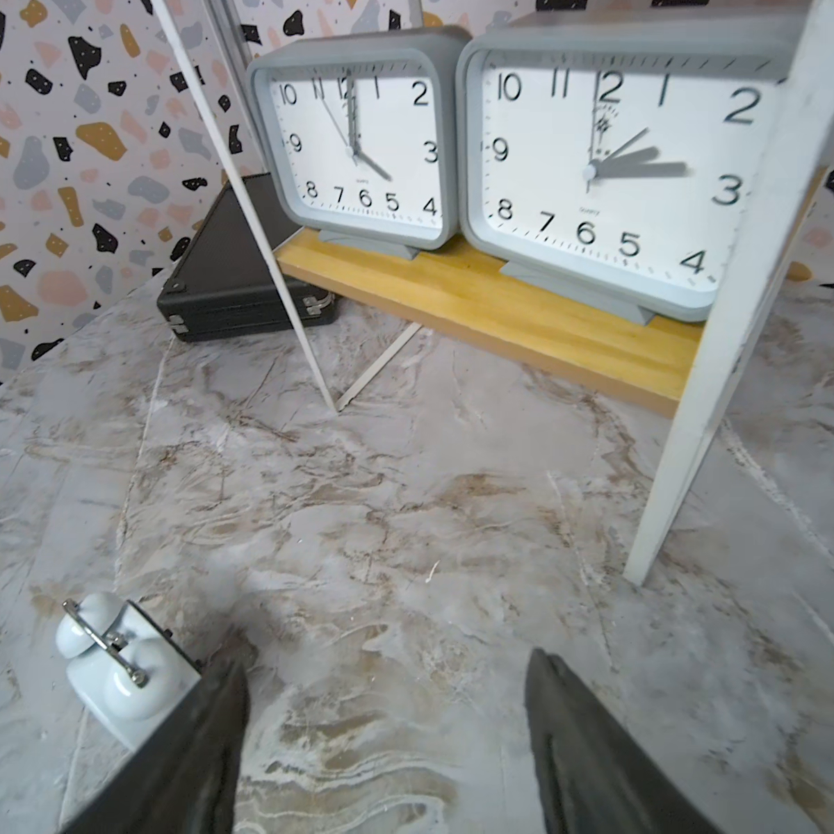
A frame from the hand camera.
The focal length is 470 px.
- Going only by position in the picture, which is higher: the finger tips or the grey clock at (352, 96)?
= the grey clock at (352, 96)
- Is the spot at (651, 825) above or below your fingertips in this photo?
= below
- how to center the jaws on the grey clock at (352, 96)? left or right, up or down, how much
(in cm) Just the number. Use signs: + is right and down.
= (-2.3, -12.0)
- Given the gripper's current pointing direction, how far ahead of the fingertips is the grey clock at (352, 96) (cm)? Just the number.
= 25.5
